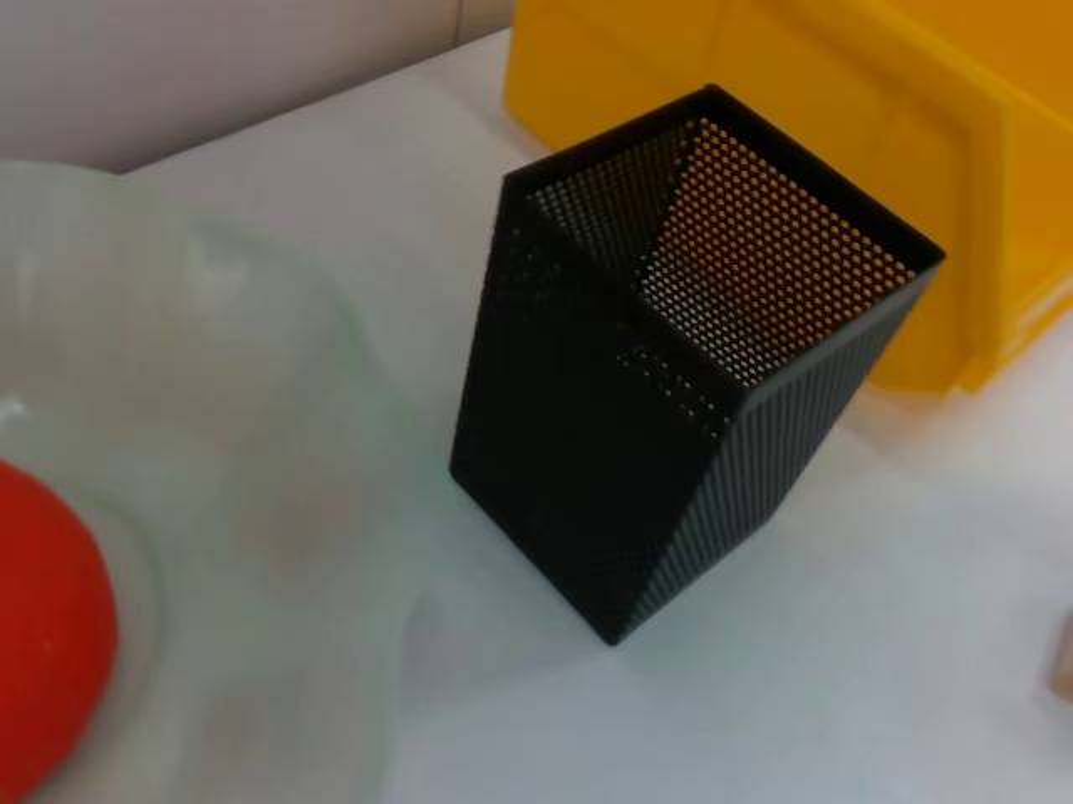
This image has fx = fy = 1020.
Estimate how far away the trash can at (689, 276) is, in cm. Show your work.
Real span ≈ 12.6 cm
Edges: (506, 530), (789, 138)
Apparent span = sqrt((789 - 506)^2 + (530 - 138)^2) = 483 px
Depth = focal length * real span / apparent span = 1020 * 12.6 / 483 = 26.6 cm
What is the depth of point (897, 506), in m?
0.322
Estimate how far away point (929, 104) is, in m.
0.268
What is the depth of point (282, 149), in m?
0.377
